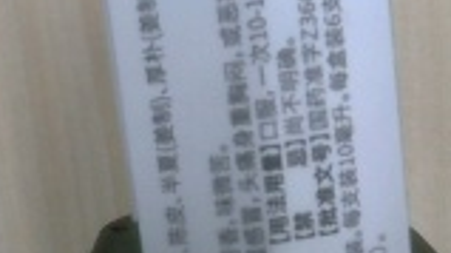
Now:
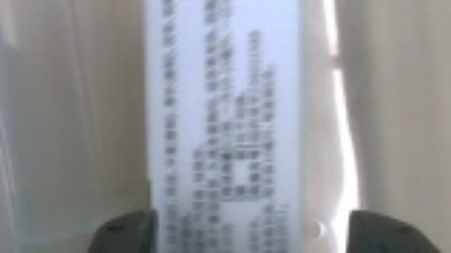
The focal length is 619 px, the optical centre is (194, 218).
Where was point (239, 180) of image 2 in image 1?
moved
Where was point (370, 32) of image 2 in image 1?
out of view
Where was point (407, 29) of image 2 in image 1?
out of view
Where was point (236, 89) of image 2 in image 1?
moved
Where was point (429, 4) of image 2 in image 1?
out of view
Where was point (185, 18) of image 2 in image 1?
moved
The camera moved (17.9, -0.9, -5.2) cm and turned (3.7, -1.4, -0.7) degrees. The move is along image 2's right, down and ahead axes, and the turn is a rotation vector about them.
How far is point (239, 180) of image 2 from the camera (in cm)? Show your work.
Match in image 1: it moved, so can't triangulate
Estimated depth: about 10.9 cm
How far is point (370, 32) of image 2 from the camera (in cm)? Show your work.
Match in image 1: out of view, so can't triangulate
Estimated depth: about 19.9 cm
